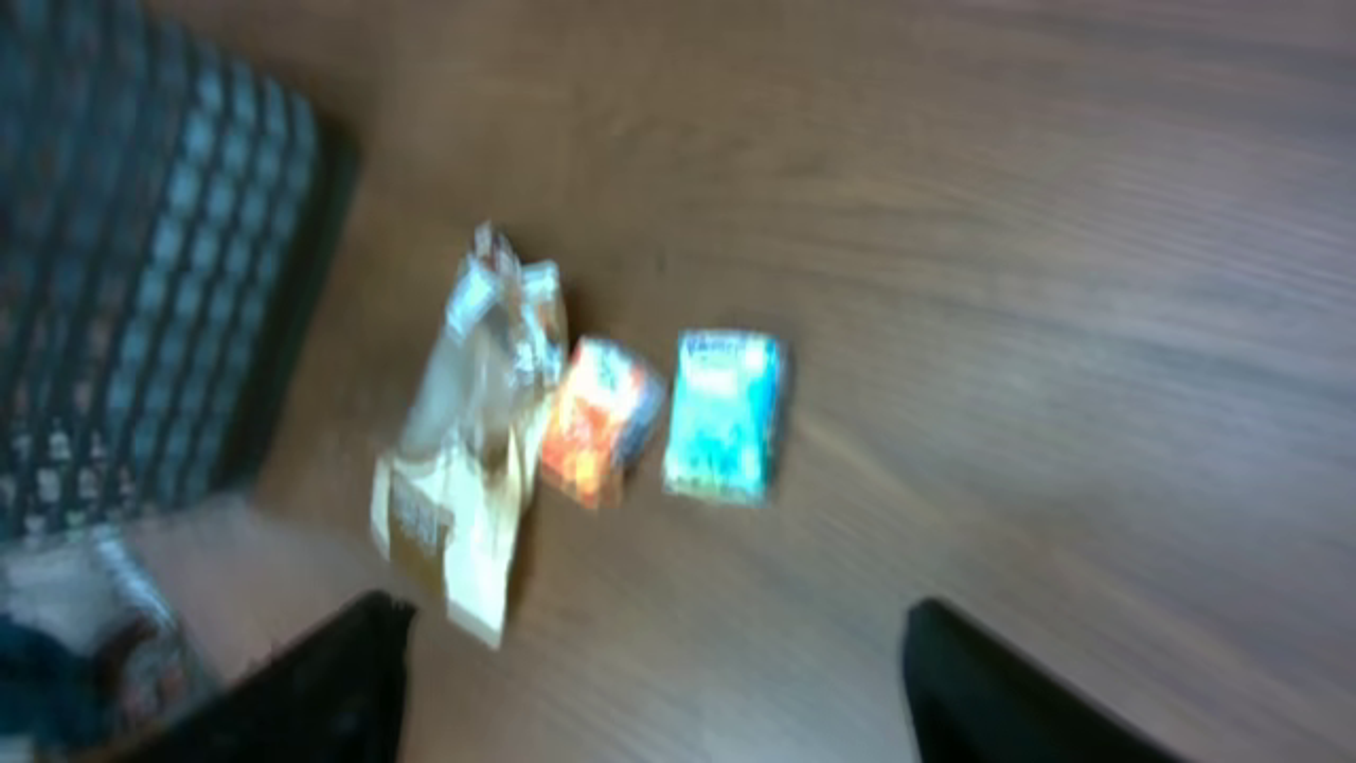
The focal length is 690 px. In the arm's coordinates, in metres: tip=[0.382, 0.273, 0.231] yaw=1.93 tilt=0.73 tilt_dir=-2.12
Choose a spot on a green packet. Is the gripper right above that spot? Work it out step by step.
Green packet: pixel (732, 361)
Going straight down, the gripper lands at: (936, 518)
Gap right in the picture ≈ -0.088 m
Gap up in the picture ≈ 0.074 m
Picture right, in the arm's axes = (cos(yaw), sin(yaw)) = (cos(1.93), sin(1.93)) = (-0.352, 0.936)
Picture up, in the arm's axes = (-sin(yaw), cos(yaw)) = (-0.936, -0.352)
Move = gap right × picture right + gap up × picture up = -0.088 × (-0.352, 0.936) + 0.074 × (-0.936, -0.352) = (-0.038, -0.108) m
Goal = tip + move = (0.382, 0.273) + (-0.038, -0.108) = (0.344, 0.165) m
Length of the move = √((-0.038)² + (-0.108)²) = 0.114 m
Lined up (within 0.02 m)? 0.114 ≥ 0.02, so no
